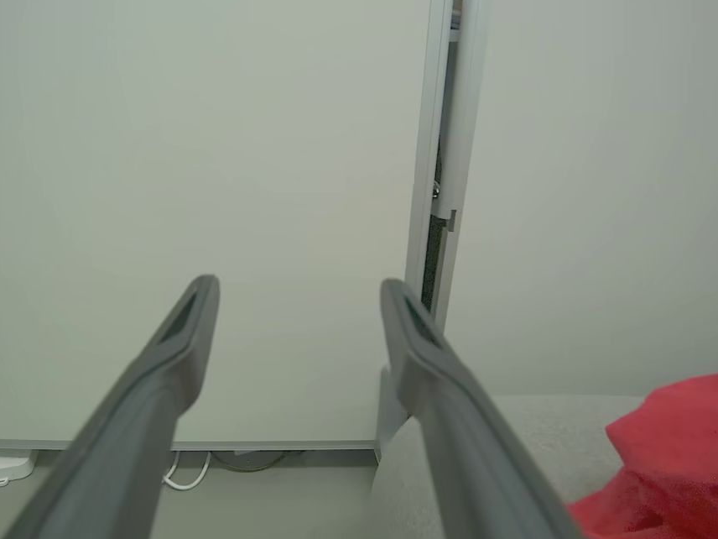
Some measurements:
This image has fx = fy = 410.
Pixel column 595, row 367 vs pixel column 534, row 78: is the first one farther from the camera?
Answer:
yes
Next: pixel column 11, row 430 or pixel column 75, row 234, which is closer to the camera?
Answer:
pixel column 75, row 234
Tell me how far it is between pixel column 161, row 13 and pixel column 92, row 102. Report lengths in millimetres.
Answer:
149 millimetres
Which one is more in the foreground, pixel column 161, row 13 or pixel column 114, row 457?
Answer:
pixel column 114, row 457
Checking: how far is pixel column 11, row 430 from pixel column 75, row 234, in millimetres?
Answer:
400 millimetres
